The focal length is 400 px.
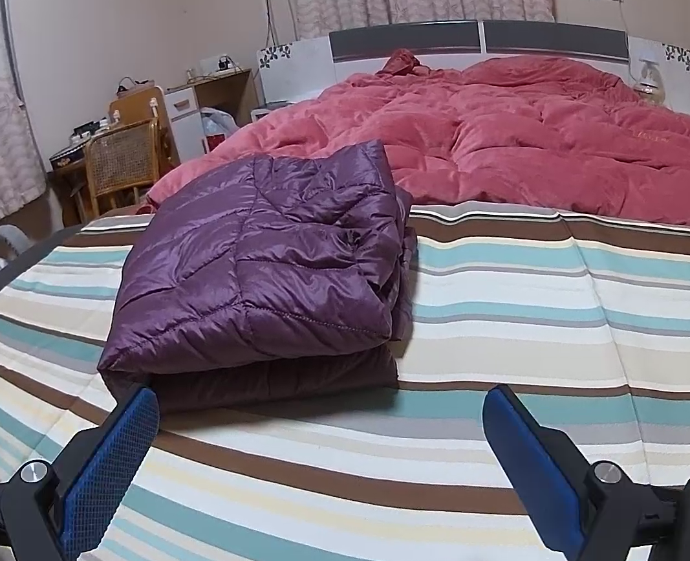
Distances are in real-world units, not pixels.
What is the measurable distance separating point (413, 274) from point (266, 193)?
0.529ft

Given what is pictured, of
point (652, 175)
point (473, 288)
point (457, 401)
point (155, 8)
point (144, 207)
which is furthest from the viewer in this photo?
point (155, 8)

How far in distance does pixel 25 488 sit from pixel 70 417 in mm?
289

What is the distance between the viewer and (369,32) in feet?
6.754

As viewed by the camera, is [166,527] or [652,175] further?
[652,175]

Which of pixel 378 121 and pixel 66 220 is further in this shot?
pixel 66 220

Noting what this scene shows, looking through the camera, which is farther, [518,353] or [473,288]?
[473,288]

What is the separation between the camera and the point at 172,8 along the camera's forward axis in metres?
2.188

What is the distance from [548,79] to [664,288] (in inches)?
67.60

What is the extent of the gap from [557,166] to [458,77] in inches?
53.30

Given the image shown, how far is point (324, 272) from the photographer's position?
0.824 feet

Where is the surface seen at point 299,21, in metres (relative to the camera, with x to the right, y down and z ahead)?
(-0.272, -1.663, 2.162)

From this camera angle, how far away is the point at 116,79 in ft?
6.325

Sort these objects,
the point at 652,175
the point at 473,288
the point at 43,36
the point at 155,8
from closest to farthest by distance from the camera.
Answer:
the point at 473,288, the point at 652,175, the point at 43,36, the point at 155,8

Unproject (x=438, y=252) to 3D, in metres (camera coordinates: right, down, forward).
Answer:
(0.100, -0.030, 0.420)

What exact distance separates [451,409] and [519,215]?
0.317 m

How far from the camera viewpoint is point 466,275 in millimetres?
369

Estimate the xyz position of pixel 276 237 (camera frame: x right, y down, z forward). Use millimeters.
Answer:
(-47, -30, 272)

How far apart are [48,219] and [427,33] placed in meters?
2.358

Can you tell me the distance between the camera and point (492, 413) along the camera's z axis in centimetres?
10.1

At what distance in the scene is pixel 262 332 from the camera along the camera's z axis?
9.00 inches

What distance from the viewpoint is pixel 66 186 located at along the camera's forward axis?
5.601 feet

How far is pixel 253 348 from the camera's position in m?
0.231
